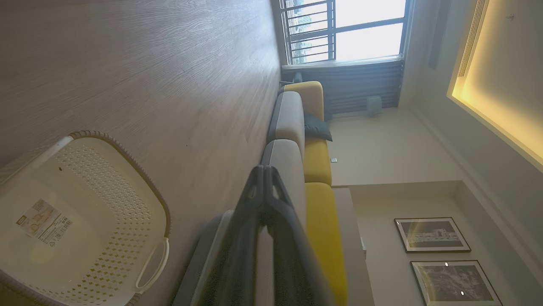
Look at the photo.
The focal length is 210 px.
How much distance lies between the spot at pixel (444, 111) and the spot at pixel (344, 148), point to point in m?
It's about 1.70 m.
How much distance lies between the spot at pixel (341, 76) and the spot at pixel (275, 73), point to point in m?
It's about 1.49 m.
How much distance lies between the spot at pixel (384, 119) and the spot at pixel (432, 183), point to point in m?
It's about 1.56 m.
